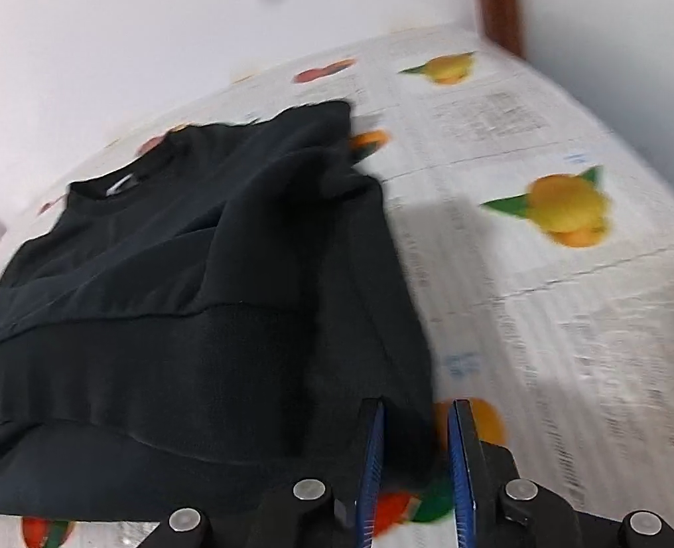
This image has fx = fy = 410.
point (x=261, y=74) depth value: 56 centimeters
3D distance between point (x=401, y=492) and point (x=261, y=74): 59 centimeters
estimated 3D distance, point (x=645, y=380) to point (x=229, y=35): 63 centimeters
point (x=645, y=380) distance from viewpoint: 13 centimeters
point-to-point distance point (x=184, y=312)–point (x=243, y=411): 6 centimeters
